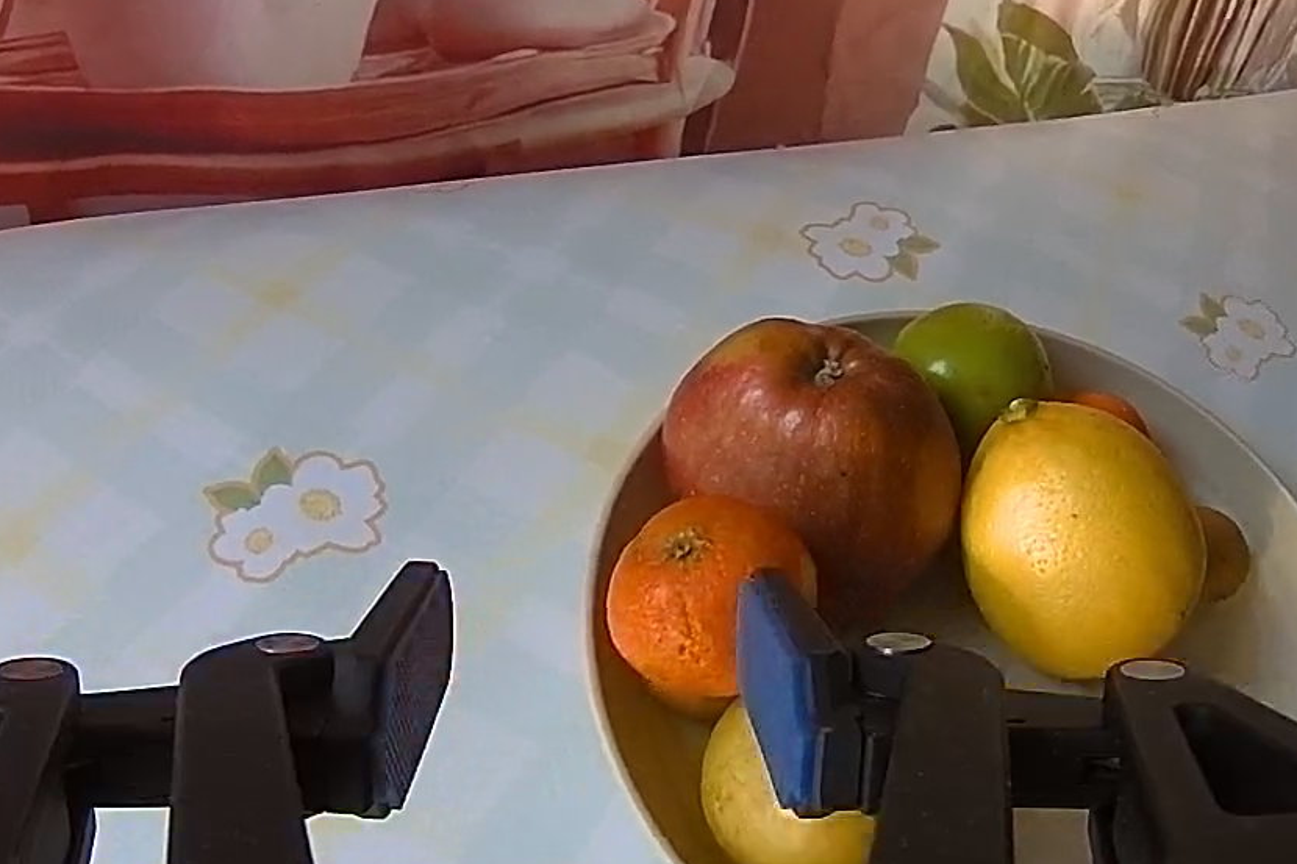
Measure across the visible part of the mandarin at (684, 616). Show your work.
True span ≈ 3.6 cm
Opposite edges: (637, 674), (771, 513)
Span in pixels = sqrt((771 - 637)^2 + (674 - 513)^2) = 209 px
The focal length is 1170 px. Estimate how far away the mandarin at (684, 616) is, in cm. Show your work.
Depth = focal length * true span / span in pixels = 1170 * 3.6 / 209 = 20.2 cm
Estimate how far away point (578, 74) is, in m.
0.446
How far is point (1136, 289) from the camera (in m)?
0.342
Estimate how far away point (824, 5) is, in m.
0.464
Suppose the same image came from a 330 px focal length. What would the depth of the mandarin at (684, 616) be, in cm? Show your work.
Depth = focal length * true span / span in pixels = 330 * 3.6 / 209 = 5.7 cm
